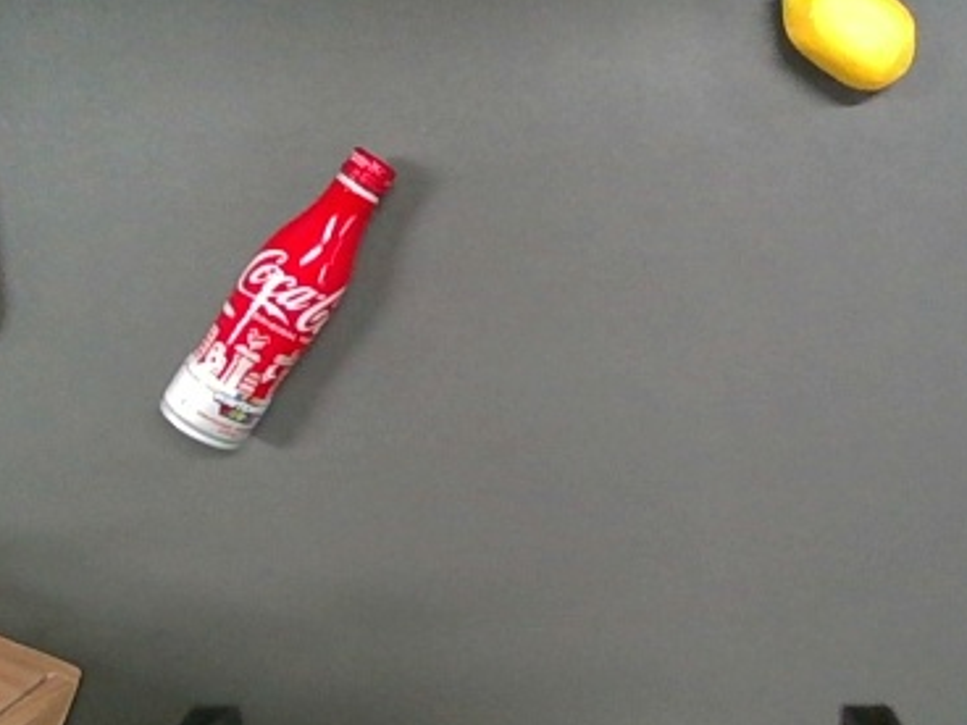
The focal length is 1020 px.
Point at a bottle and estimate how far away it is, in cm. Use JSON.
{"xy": [274, 303], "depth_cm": 56.7}
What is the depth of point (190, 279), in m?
0.61
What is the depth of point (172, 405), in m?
0.58
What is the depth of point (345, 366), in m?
0.61
